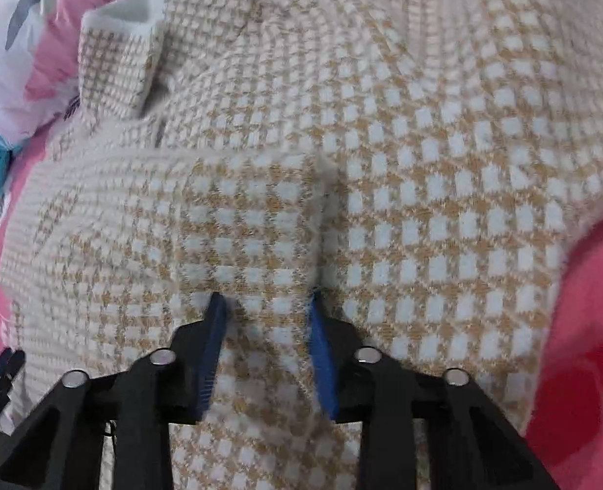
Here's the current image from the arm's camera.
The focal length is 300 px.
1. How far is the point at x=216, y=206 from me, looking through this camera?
The camera is 11.2 cm from the point at x=216, y=206.
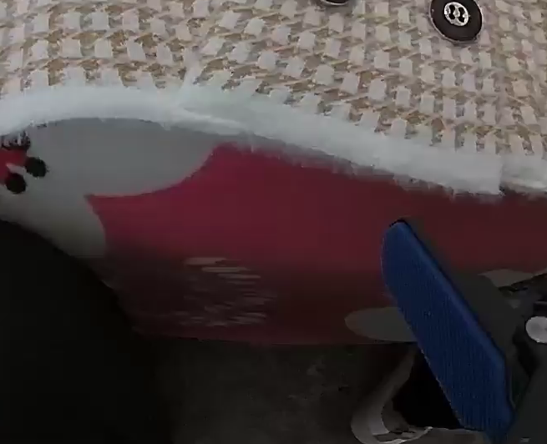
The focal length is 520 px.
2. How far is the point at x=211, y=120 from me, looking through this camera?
The camera is 18.7 cm from the point at x=211, y=120.
